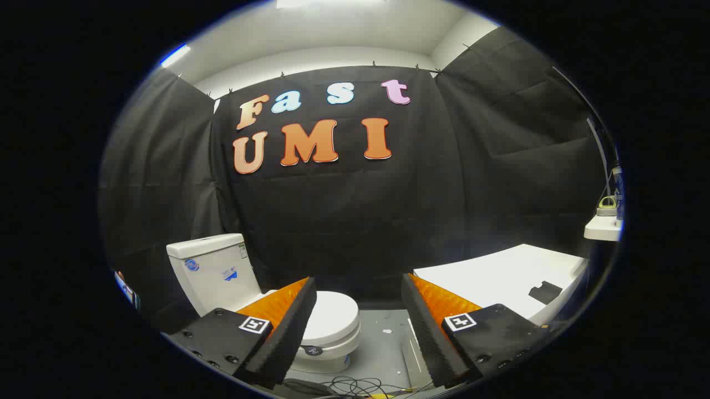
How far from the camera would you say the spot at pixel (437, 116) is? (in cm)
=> 104.5 centimeters or so.
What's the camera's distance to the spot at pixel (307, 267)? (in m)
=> Estimated at 1.168 meters.
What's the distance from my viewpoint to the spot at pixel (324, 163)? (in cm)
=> Around 112.0 centimeters.
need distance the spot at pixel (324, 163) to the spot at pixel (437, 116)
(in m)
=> 0.885 meters
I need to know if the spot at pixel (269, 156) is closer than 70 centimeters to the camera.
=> nope
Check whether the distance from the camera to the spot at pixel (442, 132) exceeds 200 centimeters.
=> nope
